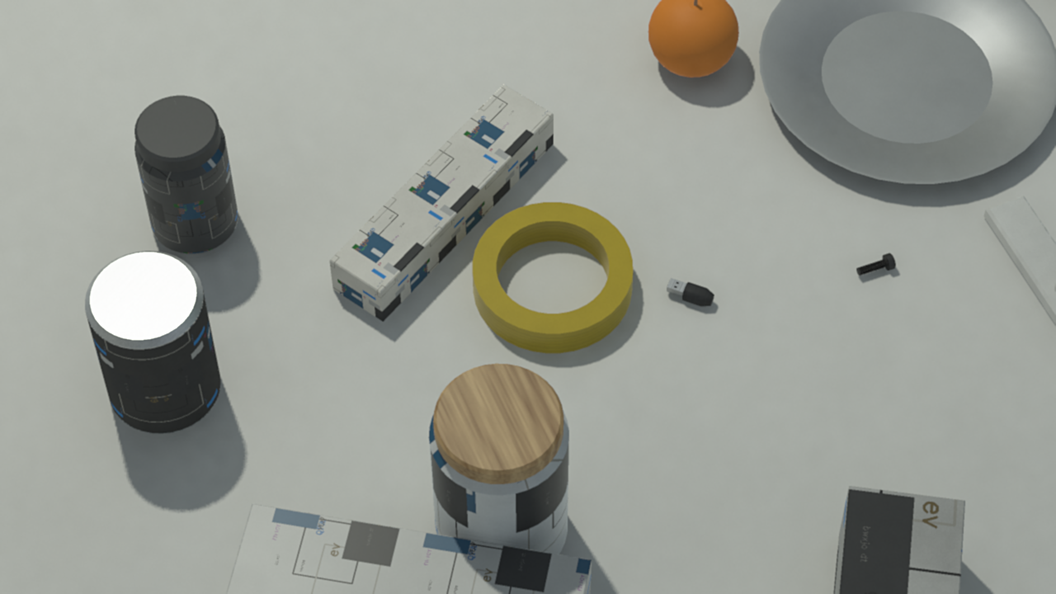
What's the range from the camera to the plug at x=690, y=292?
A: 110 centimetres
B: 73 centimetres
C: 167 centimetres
C
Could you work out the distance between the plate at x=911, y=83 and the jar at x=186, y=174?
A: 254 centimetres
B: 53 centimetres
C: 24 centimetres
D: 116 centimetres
B
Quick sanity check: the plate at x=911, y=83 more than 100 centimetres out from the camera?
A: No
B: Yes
B
